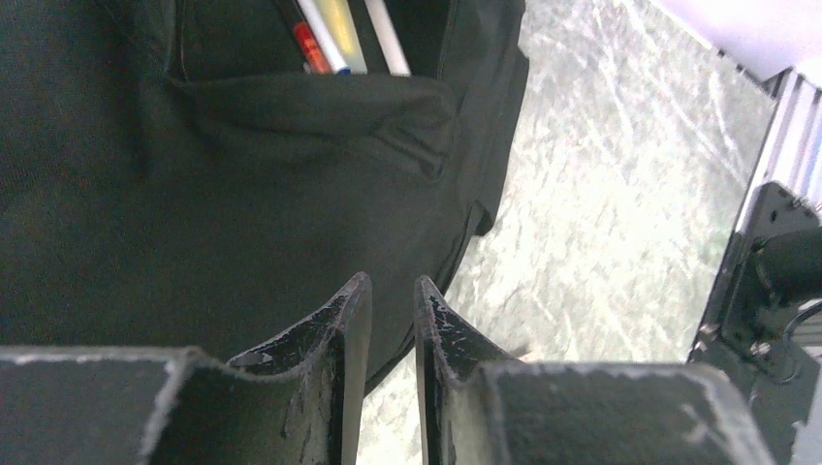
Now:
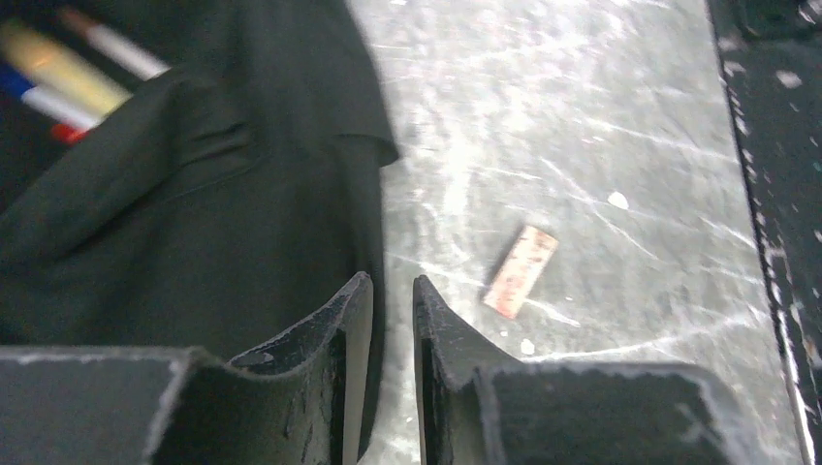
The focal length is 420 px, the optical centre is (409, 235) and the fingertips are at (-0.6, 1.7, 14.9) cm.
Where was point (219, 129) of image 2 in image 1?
[433, 147]
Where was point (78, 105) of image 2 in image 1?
[330, 34]
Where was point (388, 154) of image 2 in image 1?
[483, 228]
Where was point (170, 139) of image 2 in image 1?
[386, 116]
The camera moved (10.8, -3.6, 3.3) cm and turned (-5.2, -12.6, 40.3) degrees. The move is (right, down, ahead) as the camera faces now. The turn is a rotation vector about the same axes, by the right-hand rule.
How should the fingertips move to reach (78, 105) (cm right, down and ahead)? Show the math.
Same point in image 1: (330, 34)
Lens distortion: small
With the camera's turn undone = (330, 34) rotated by (5.2, 12.6, -40.3) degrees = (293, 68)
Disparity in x = 293 - 78 = 215 px
Pixels from centre = 293 - 409 = -116 px
Depth = (focal length · move right - pixels from centre · move ahead) / disparity = (420 · 10.8 - (-116) · 3.3) / 215 = (4536 - (-382.8)) / 215 = 4918.8 / 215 = 22.9 cm
Right of the camera ≈ -18.4 cm
Down from the camera ≈ -7.2 cm
Offset = (right, down, depth) - fingertips = (-18.4, -7.2, 22.9) - (-0.6, 1.7, 14.9) = (-17.8, -8.9, 8.0) cm
Between the fingers? no
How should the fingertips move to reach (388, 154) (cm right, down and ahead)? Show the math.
Same point in image 1: (483, 228)
Lens distortion: small
With the camera's turn undone = (483, 228) rotated by (5.2, 12.6, -40.3) degrees = (539, 109)
Disparity in x = 539 - 388 = 151 px
Pixels from centre = 539 - 409 = 130 px
Depth = (focal length · move right - pixels from centre · move ahead) / disparity = (420 · 10.8 - 130 · 3.3) / 151 = (4536 - 429) / 151 = 4107 / 151 = 27.2 cm
Right of the camera = (x - centre x) · depth / focal length = (388 - 409) · 27.2 / 420 = -1.4 cm
Down from the camera = (y - centre y) · depth / focal length = (154 - 235) · 27.2 / 420 = -5.2 cm
Offset = (right, down, depth) - fingertips = (-1.4, -5.2, 27.2) - (-0.6, 1.7, 14.9) = (-0.8, -6.9, 12.3) cm
Between the fingers? no
